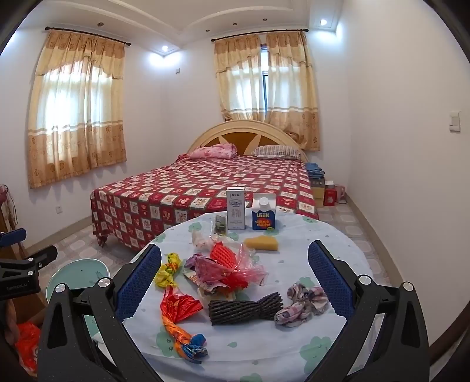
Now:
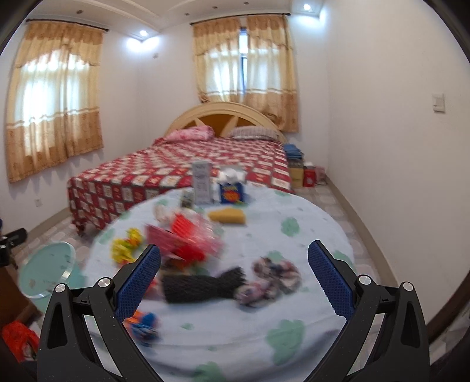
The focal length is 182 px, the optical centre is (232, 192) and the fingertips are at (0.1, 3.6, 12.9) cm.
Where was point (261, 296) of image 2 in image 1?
[296, 317]
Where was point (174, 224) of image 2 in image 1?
[214, 251]
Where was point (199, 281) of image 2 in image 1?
[241, 305]
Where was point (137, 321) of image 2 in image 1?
[188, 342]
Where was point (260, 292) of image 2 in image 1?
[295, 314]
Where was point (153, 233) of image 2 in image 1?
[203, 264]
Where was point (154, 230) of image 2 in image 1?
[204, 262]
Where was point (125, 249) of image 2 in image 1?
[168, 274]
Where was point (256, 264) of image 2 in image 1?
[291, 289]
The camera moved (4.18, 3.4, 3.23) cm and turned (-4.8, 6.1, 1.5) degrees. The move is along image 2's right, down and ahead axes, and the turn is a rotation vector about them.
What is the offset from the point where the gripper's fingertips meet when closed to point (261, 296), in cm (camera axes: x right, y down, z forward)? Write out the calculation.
Same point in image 1: (296, 317)
Lens distortion: too large to triangulate
Depth: about 22.3 cm
Right of the camera: about 4.1 cm
Down from the camera: about 14.4 cm
From the fingertips = (right, down, depth) - fingertips = (4.1, 14.4, 22.3) - (0.1, 3.6, 12.9) = (4.0, 10.8, 9.4) cm
If I closed now, would that point be between the fingertips? no
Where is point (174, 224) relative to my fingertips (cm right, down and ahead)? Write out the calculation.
Same point in image 1: (214, 251)
Lens distortion: too large to triangulate
Depth: about 33.6 cm
Right of the camera: about -11.1 cm
Down from the camera: about 6.1 cm
From the fingertips = (right, down, depth) - fingertips = (-11.1, 6.1, 33.6) - (0.1, 3.6, 12.9) = (-11.2, 2.5, 20.7) cm
If I closed now, would that point be between the fingertips? no
